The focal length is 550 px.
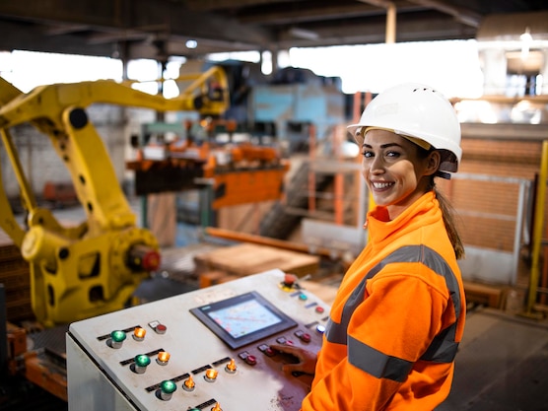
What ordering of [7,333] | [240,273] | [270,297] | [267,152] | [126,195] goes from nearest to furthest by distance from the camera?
[270,297] → [7,333] → [240,273] → [267,152] → [126,195]

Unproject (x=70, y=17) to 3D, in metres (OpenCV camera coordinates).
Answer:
(-3.42, -3.16, 9.16)

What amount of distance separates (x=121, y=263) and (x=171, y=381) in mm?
3469

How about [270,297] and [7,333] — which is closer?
[270,297]

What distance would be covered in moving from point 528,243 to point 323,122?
36.4 feet

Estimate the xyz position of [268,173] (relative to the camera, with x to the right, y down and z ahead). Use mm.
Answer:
(-97, -560, 9710)

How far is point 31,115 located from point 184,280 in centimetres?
336

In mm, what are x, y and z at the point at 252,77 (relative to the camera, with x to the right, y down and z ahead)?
(-617, -3724, 15878)

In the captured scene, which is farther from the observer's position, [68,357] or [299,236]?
[299,236]

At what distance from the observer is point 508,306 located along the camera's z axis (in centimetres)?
598

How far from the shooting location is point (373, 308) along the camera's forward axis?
6.38 ft

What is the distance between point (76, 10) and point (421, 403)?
29.6ft

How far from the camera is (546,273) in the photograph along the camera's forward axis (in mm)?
8044

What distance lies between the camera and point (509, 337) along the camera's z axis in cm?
489

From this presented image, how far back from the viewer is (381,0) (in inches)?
246

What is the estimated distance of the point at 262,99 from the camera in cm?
1706

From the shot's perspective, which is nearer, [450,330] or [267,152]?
[450,330]

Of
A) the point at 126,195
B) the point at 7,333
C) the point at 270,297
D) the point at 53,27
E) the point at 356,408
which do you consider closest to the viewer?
the point at 356,408

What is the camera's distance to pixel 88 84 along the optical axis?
5561 millimetres

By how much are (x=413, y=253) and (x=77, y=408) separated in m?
1.91

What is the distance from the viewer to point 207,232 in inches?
389

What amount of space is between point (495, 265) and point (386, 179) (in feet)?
17.9

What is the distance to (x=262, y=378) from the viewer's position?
2.68 metres
